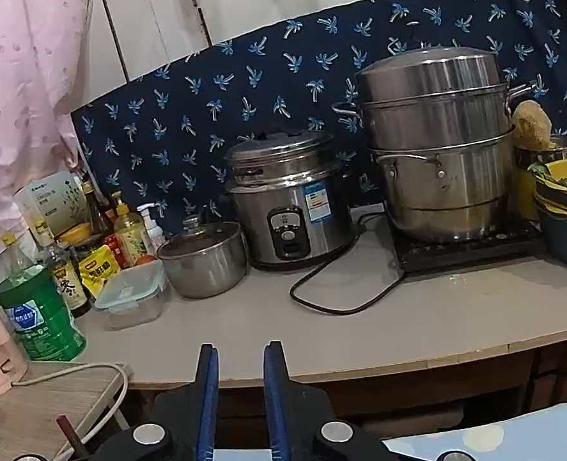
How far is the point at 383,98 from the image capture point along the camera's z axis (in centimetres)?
61.3

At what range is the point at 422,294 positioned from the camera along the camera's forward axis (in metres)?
0.608

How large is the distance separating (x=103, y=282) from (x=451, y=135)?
31.44 inches

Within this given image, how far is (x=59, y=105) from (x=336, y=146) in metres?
0.785

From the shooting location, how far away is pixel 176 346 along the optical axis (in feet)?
2.084

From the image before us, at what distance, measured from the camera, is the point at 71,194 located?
3.392 feet

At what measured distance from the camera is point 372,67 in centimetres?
62.7

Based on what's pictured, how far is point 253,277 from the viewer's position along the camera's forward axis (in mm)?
829

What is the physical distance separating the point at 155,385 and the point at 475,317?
0.486 m

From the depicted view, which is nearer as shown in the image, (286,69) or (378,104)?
(378,104)

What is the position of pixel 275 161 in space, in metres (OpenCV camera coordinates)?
(-0.014, -0.130, 0.744)

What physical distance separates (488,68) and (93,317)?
0.938 metres

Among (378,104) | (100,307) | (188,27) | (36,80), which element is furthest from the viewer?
(188,27)

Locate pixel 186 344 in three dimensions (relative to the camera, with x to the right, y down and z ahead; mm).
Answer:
(-162, 192, 633)

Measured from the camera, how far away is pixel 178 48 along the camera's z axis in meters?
1.036

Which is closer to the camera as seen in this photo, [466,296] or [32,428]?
[32,428]

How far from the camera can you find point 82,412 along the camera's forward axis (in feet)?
1.500

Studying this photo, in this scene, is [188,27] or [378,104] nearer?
[378,104]

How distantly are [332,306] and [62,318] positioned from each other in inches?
19.59

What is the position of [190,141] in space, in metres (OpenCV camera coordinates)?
(-0.248, -0.244, 1.042)

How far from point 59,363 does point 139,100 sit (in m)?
0.727

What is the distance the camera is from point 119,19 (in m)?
1.020

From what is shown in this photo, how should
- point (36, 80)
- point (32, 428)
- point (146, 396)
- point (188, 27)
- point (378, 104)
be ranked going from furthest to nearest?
point (188, 27)
point (36, 80)
point (378, 104)
point (146, 396)
point (32, 428)
